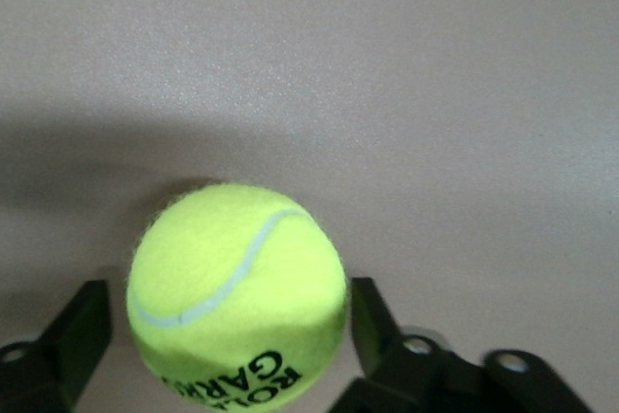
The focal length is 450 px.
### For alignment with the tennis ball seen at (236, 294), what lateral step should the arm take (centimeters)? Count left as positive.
-0.4

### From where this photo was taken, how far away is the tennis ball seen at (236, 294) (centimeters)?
11.9

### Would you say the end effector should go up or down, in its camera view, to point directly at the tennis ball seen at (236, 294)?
up

